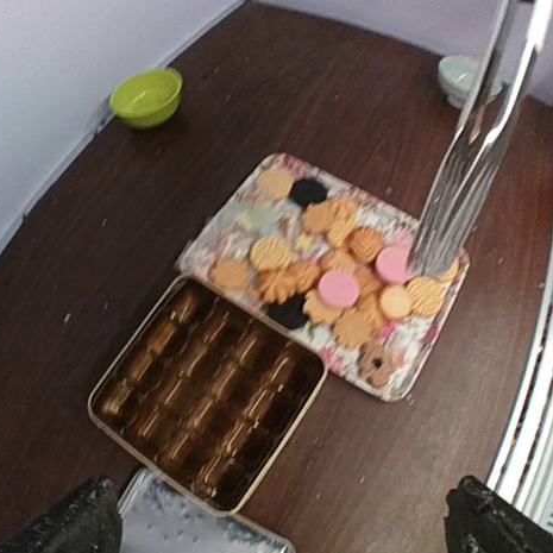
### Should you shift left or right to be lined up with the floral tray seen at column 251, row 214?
left

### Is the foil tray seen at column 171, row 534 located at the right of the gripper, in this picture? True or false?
false

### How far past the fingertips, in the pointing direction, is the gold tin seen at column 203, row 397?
around 24.9 centimeters

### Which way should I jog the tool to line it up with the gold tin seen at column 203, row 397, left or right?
left

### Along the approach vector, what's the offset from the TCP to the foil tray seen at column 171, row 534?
around 16.1 centimeters

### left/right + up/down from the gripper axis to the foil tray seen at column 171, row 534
11.5 centimeters left / 28.7 centimeters down

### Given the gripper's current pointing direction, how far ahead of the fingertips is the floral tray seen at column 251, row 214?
around 41.4 centimeters

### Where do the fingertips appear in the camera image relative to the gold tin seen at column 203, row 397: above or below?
below

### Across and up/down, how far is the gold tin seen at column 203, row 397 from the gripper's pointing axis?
7.9 centimeters left / 16.4 centimeters down

